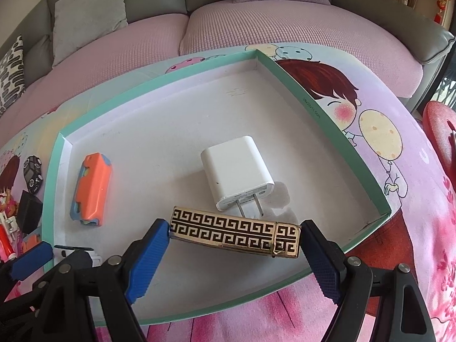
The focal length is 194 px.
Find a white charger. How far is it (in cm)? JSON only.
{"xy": [237, 173], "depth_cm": 12.8}
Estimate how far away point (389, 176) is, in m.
0.14
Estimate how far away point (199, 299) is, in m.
0.11
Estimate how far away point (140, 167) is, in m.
0.17
